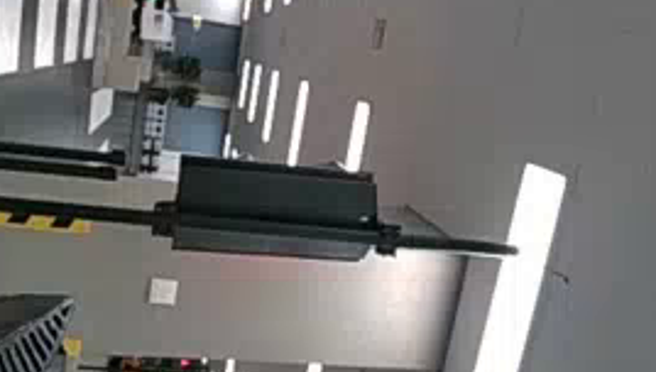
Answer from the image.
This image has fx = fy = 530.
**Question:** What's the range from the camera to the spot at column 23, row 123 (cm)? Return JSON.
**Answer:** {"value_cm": 347}

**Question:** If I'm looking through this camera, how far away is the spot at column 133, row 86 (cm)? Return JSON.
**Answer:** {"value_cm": 616}

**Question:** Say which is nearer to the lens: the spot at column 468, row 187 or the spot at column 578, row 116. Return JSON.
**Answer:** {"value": "spot at column 578, row 116"}

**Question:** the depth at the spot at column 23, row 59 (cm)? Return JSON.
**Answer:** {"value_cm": 328}

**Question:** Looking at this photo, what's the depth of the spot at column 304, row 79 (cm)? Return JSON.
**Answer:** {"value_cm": 634}

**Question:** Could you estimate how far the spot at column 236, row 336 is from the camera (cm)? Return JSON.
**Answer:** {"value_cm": 257}

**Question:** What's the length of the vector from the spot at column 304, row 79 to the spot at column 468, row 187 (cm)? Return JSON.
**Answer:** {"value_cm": 387}

